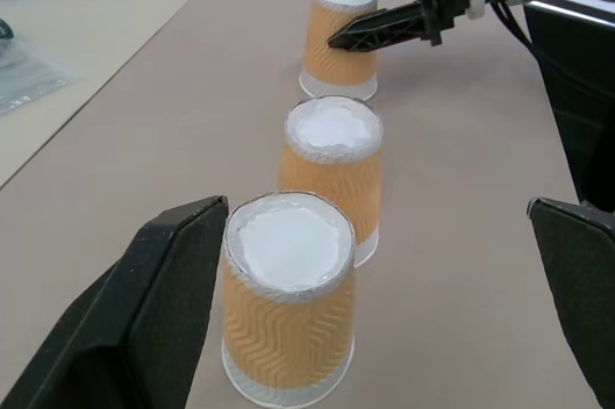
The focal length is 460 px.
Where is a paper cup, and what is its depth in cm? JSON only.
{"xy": [286, 275], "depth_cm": 16.4}
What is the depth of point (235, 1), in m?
0.512
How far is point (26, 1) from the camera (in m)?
0.475
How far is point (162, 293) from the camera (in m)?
0.068
